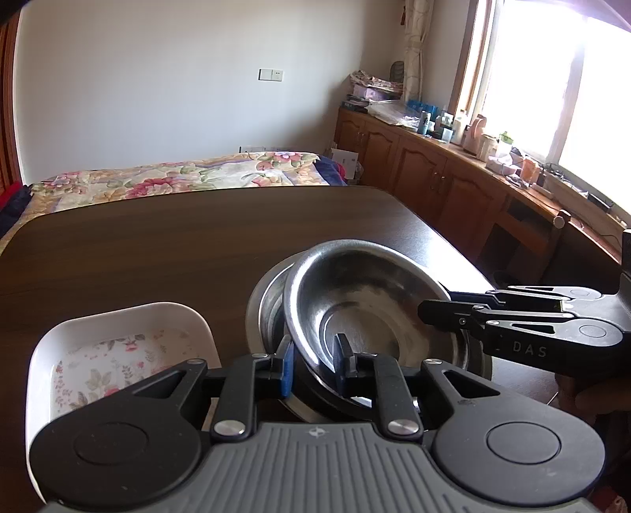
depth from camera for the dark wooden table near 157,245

0.299 m.

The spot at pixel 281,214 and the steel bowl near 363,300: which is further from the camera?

The spot at pixel 281,214.

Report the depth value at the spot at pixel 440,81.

1.529 m.

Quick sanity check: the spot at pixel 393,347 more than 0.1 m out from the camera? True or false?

True.

